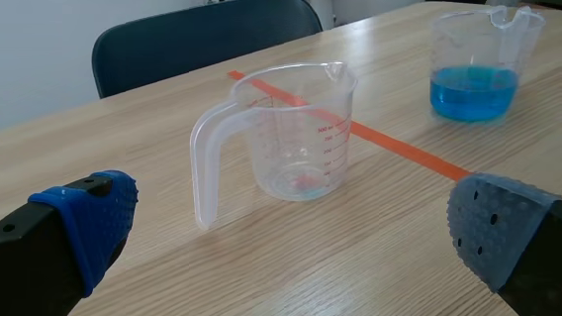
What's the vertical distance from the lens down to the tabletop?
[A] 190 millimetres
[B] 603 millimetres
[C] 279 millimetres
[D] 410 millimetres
A
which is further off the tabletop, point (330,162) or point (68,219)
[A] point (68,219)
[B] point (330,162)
A
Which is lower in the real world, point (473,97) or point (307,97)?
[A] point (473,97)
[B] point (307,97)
A
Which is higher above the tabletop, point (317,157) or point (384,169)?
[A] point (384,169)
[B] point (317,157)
B
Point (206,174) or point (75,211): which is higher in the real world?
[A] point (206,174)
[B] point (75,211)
B
